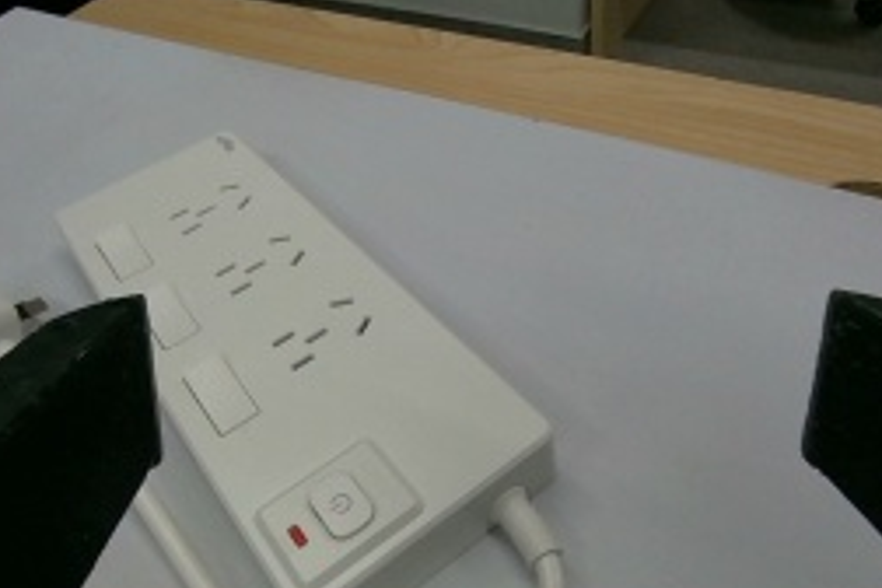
Set the gripper width for the white power strip: how wide is it (cm)?
8.4
How far away does the white power strip sit from the point where this was shot (cm)?
21.7
